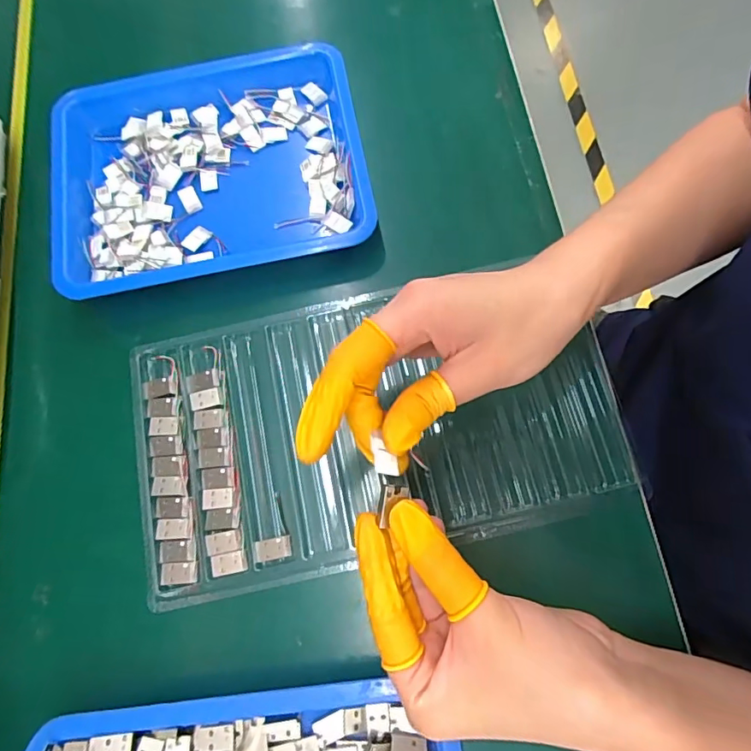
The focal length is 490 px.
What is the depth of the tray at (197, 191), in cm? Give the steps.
Endpoints: (51, 199), (361, 139)
Physical span ≈ 22.4 cm
Span in pixels = sqrt((361 - 51)^2 + (199 - 139)^2) = 316 px
Distance from the camera = focal length * physical span / span in pixels = 490 * 22.4 / 316 = 34.7 cm
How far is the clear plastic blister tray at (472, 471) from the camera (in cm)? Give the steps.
Endpoints: (137, 481), (604, 371)
Physical span ≈ 29.8 cm
Span in pixels = sqrt((604 - 137)^2 + (481 - 371)^2) = 480 px
Distance from the camera = focal length * physical span / span in pixels = 490 * 29.8 / 480 = 30.4 cm
